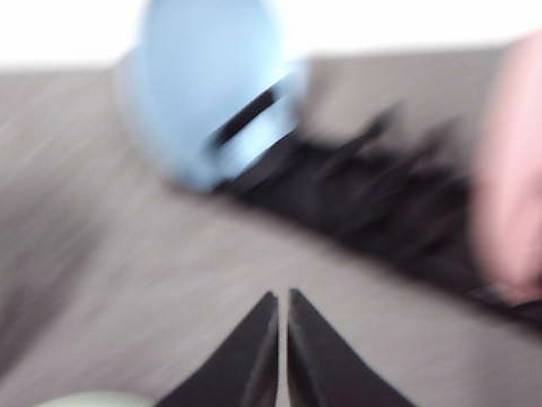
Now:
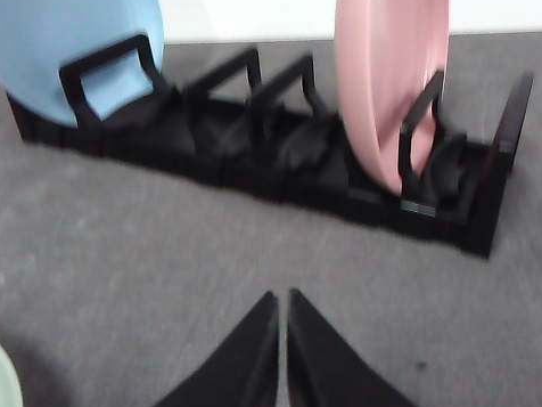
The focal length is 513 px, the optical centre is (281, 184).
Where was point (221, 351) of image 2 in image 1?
on the gripper
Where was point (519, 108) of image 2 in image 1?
out of view
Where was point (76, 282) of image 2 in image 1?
hidden
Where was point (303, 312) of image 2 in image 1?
on the gripper
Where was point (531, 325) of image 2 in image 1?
out of view
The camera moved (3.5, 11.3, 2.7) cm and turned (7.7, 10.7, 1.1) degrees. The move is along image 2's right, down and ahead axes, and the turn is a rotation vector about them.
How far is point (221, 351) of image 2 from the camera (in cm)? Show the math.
Match in image 1: it moves with the camera, so can't triangulate
Estimated depth ≈ 9.3 cm
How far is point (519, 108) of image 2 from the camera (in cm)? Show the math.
Match in image 1: out of view, so can't triangulate
Estimated depth ≈ 31.3 cm
